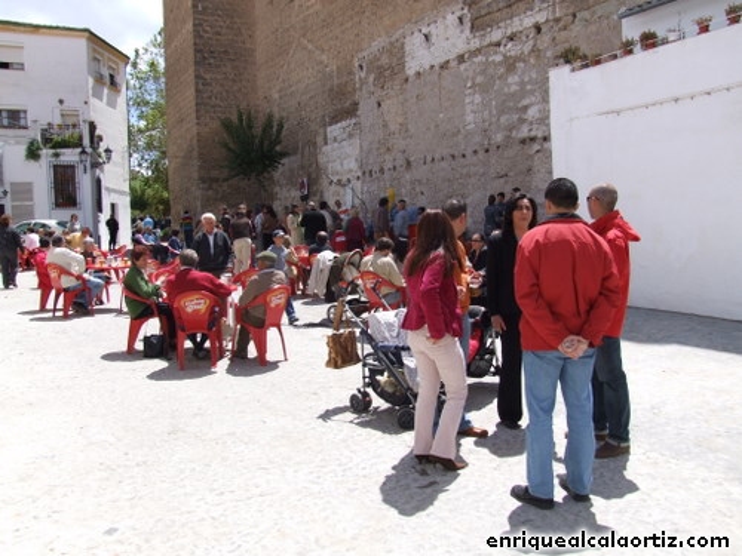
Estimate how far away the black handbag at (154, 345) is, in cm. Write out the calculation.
Opposite edges: (153, 333), (153, 358)
True size ≈ 25.4 cm
Size in the image = 358 − 333 = 25 px
Focal length ≈ 720 px
Depth = focal length × true size ÷ size in the image = 720 × 25.4 ÷ 25 = 731.5 cm
